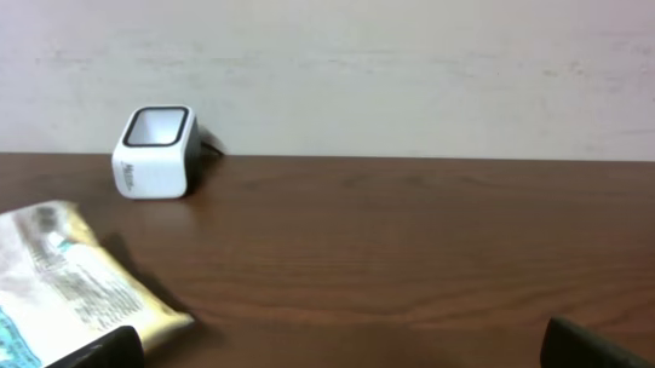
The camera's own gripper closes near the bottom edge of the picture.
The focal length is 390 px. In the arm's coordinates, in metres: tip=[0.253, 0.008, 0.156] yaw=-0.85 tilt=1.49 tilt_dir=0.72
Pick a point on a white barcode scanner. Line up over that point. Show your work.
White barcode scanner: at (156, 156)
Spot straight below the gripper: below the picture
Gap right in the picture ≈ -0.217 m
Gap up in the picture ≈ 0.374 m
Picture right, in the arm's axes = (cos(yaw), sin(yaw)) = (cos(-0.85), sin(-0.85)) = (0.660, -0.751)
Picture up, in the arm's axes = (-sin(yaw), cos(yaw)) = (0.751, 0.660)
Move = gap right × picture right + gap up × picture up = -0.217 × (0.660, -0.751) + 0.374 × (0.751, 0.660) = (0.138, 0.410) m
New position = tip + move = (0.253, 0.008) + (0.138, 0.410) = (0.391, 0.418) m
Distance to move = √(0.138² + 0.410²) = 0.433 m
Lined up before the move (within 0.02 m)? 0.433 ≥ 0.02, so no
